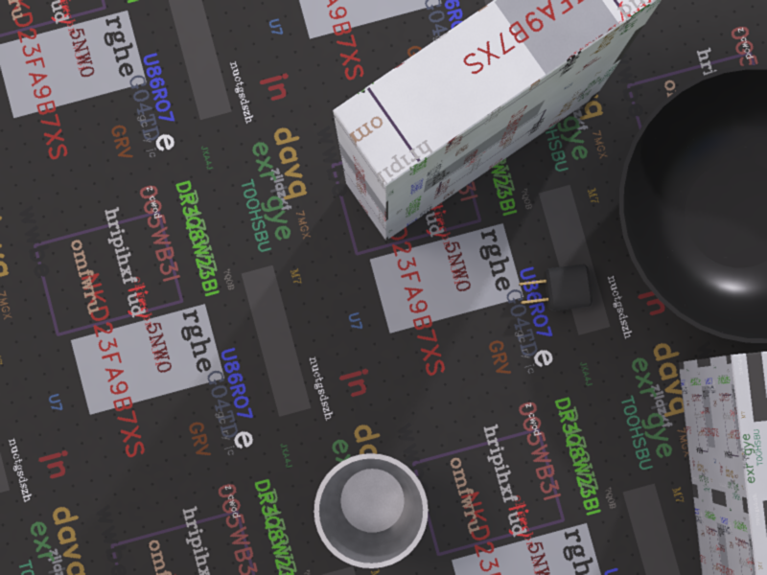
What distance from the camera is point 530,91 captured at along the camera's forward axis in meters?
0.845

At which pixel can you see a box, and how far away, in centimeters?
(476,99), 82.6 centimeters

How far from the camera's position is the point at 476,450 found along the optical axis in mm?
1087

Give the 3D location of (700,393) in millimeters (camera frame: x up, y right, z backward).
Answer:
(-69, 207, -1026)

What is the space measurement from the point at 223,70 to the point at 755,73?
36.5 cm

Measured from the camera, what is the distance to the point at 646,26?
1.109m

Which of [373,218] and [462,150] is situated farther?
[373,218]

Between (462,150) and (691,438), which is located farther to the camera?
(691,438)

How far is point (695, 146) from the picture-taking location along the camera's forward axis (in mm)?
1091

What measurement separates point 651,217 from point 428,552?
0.911 ft

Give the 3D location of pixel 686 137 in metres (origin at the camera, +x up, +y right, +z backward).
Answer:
(0.104, 0.210, -1.085)

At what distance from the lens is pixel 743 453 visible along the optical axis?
3.020 feet

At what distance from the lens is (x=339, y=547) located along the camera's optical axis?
98.9 centimetres

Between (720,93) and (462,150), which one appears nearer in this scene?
(462,150)

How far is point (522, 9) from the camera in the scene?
2.720 ft

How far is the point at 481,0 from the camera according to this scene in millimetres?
1110

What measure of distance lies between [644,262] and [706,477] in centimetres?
14.9

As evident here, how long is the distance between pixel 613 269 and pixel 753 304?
0.098 meters
